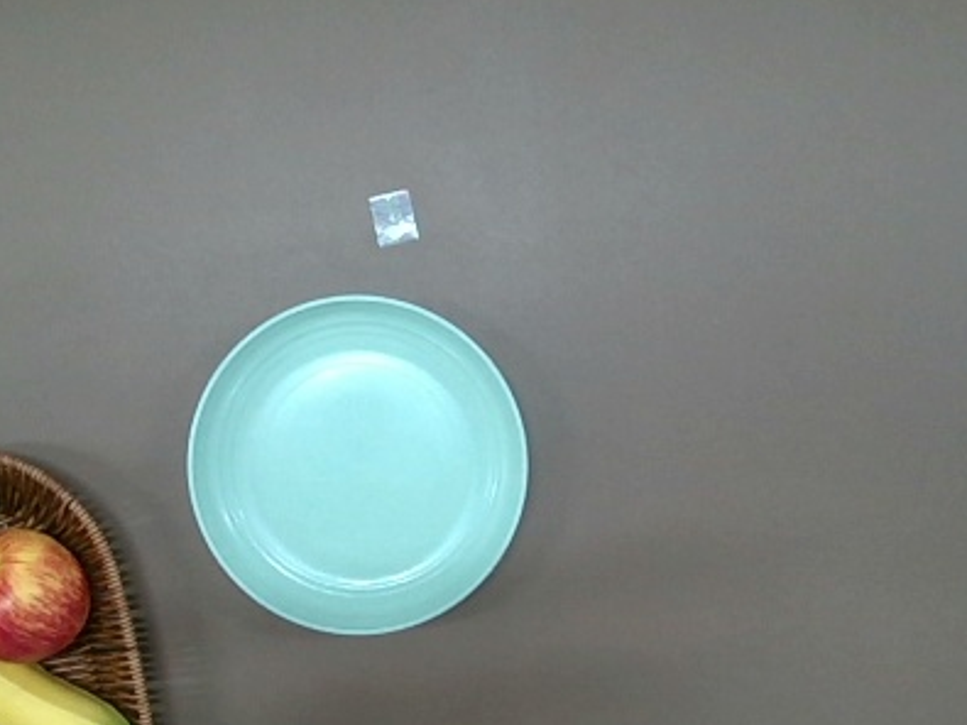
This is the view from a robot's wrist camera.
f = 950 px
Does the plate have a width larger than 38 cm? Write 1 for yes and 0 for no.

0

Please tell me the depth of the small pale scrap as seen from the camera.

56 cm

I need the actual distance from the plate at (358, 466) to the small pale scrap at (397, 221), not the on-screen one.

15 cm

